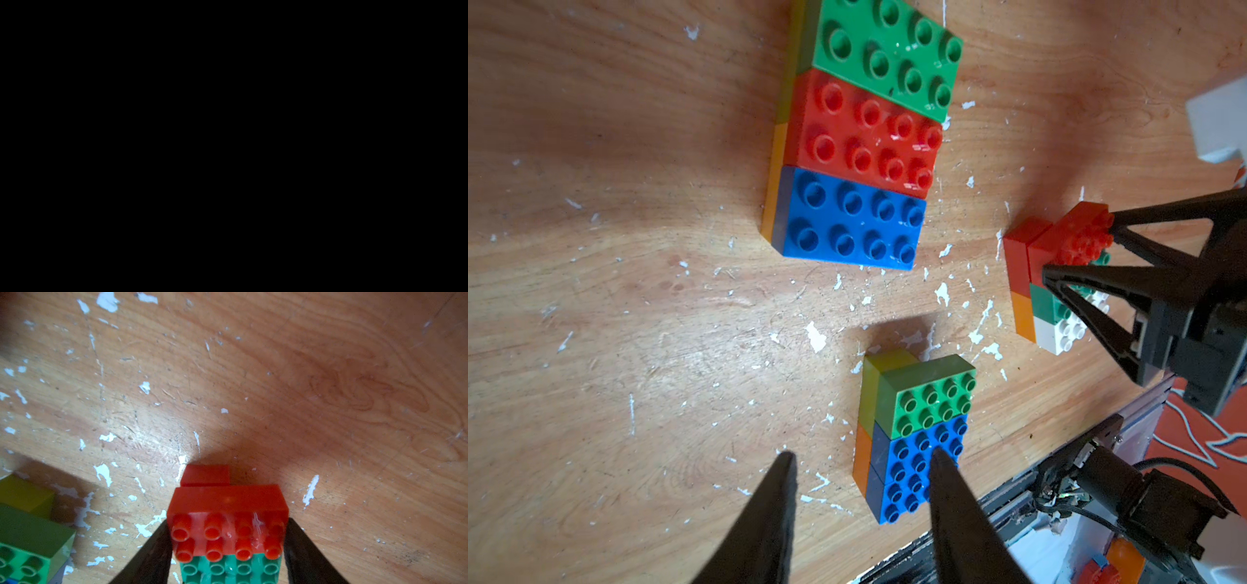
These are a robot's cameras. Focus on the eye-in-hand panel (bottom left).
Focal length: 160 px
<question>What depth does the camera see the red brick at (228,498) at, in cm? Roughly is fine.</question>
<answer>About 9 centimeters from the camera.</answer>
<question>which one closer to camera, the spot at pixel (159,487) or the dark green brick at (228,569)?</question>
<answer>The dark green brick at (228,569) is in front.</answer>
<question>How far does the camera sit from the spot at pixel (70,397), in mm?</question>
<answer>103 millimeters from the camera.</answer>
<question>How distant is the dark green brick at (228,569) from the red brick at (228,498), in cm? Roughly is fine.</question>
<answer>Roughly 4 centimeters.</answer>
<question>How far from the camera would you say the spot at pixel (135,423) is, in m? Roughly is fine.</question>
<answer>Depth: 0.11 meters.</answer>
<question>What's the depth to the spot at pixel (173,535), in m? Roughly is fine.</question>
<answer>The camera is 0.08 meters from the spot at pixel (173,535).</answer>
